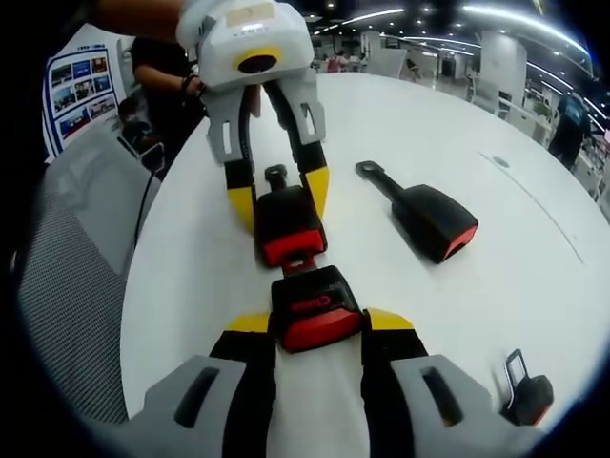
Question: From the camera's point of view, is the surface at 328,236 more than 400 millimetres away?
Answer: nope

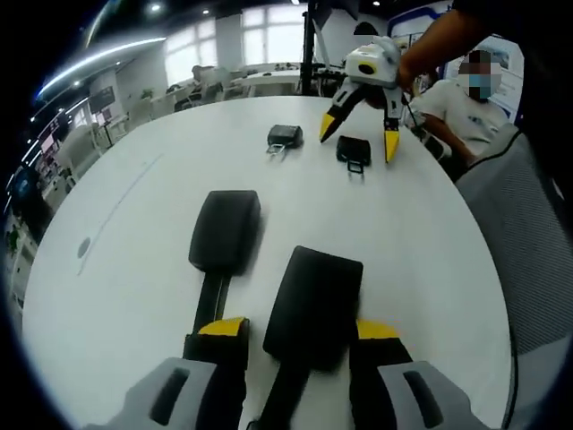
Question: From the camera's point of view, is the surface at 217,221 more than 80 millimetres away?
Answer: yep

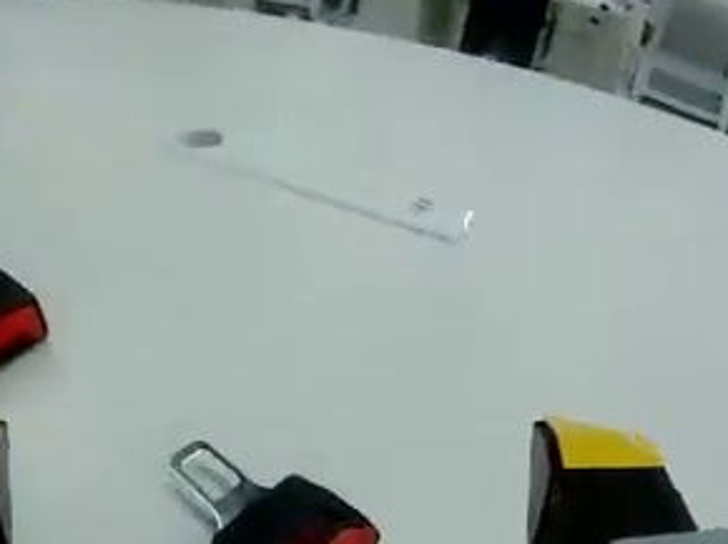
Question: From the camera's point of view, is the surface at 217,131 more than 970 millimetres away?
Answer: nope

